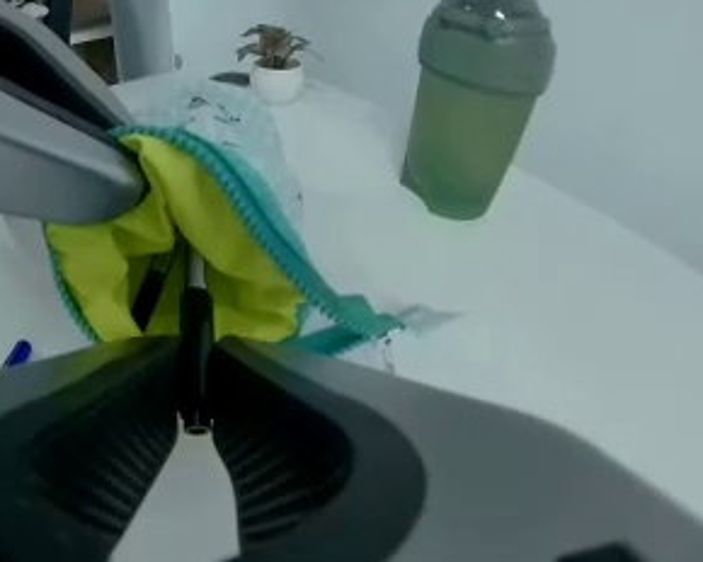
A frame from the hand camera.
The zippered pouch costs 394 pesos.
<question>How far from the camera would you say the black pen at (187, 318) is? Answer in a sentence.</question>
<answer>The distance between the lens and the black pen at (187, 318) is 4.5 inches.</answer>
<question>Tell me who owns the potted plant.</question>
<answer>I can't tell from the photo who owns the potted plant.</answer>
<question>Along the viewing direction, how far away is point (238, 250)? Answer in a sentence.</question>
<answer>Point (238, 250) lies at roughly 4.3 inches from the camera.</answer>
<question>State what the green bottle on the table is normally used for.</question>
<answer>It is normally used for holding and mixing drinks.</answer>
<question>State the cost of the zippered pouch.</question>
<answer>The zippered pouch costs 394 pesos.</answer>
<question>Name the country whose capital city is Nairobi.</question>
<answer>Kenya</answer>
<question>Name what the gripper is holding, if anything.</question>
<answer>A black pen</answer>
